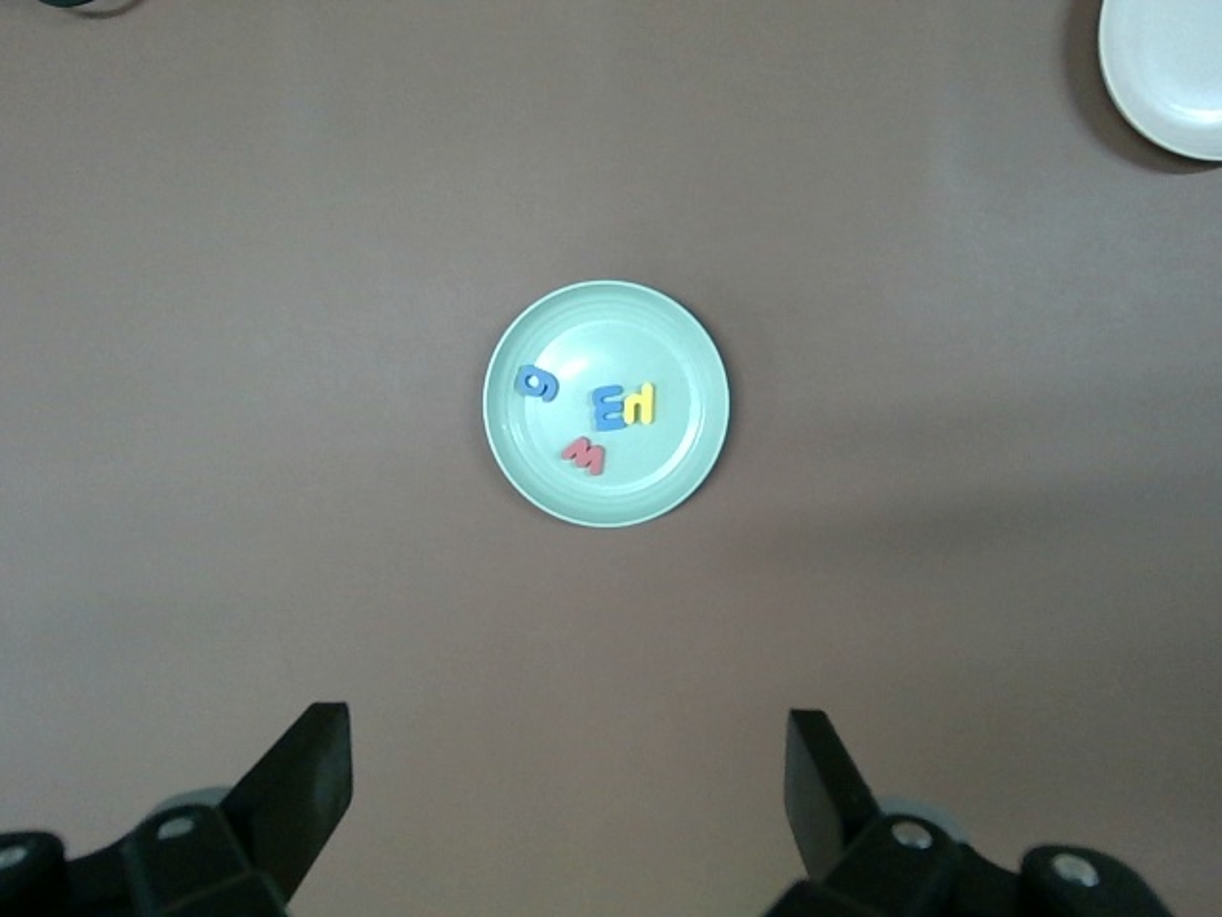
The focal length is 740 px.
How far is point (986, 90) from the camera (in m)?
0.578
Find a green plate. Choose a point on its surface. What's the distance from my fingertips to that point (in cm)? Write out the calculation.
Where the fingertips would meet: pixel (570, 746), depth ≈ 16.4 cm
Green plate: pixel (579, 444), depth ≈ 62.2 cm
Ahead = object depth − fingertip depth = 62.2 − 16.4 = 45.8 cm
Right of the fingertips ≈ -2.1 cm
Down from the fingertips ≈ -8.1 cm
Distance = √(ahead² + right² + down²) = √(45.8² + (-2.1)² + (-8.1)²) = 46.6 cm
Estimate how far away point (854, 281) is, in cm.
60.1
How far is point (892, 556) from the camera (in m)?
0.628
